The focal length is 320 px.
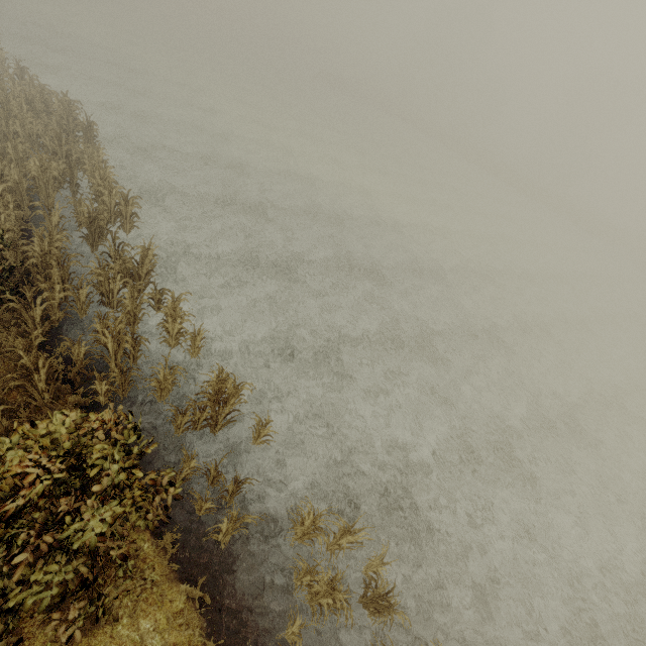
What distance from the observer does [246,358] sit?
10555 mm

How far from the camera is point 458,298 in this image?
18547 mm

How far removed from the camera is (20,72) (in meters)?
16.8

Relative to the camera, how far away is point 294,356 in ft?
37.1

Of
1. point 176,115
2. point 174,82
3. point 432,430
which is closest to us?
point 432,430

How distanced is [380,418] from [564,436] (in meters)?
8.67

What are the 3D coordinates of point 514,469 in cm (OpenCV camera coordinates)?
(663, 509, 1120)

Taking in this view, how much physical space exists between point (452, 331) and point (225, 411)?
39.6ft

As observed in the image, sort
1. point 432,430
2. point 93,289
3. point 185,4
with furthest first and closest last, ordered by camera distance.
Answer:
point 185,4 → point 432,430 → point 93,289

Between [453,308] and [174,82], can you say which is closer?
[453,308]

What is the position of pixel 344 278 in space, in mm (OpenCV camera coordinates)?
(1064, -2202, 15836)

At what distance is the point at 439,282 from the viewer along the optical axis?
1911 centimetres

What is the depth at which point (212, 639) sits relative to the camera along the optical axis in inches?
220

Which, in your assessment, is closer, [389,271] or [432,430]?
[432,430]

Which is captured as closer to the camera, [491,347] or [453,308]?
[491,347]

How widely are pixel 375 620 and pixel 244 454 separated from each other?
4.41m

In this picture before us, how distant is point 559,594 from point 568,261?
3255 cm

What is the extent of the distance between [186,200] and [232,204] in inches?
91.2

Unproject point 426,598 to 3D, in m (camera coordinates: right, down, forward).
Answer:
(2.42, 6.45, 7.57)

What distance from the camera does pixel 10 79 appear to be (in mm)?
14898

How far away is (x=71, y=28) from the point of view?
29.2m

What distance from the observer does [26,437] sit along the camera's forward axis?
15.6 feet
